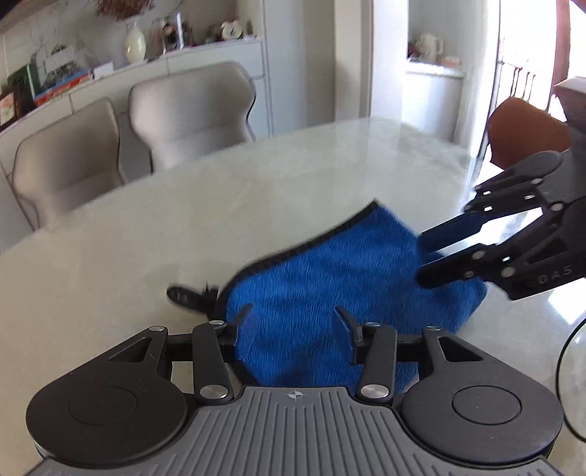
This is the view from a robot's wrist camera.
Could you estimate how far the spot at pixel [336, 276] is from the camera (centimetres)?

The spot at pixel [336, 276] sits about 21.1 centimetres away.

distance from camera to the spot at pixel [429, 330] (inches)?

Roughly 3.6 inches.

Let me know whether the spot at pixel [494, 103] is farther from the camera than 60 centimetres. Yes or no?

Yes

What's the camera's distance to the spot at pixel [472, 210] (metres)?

I'd say 0.172 metres.

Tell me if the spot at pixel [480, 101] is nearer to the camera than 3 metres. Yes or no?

Yes

